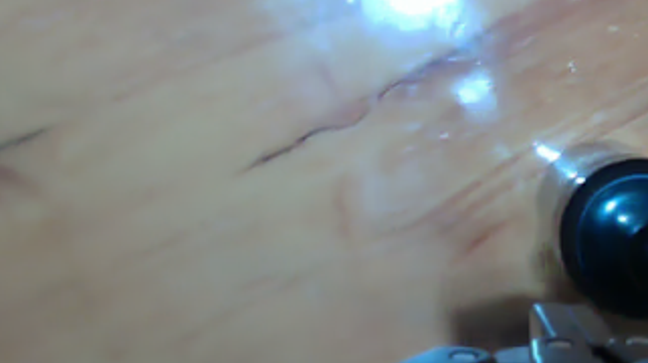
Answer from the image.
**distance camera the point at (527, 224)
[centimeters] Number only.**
47.5

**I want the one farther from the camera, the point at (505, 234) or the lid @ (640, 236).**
point at (505, 234)

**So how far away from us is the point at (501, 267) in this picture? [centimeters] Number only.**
48.0

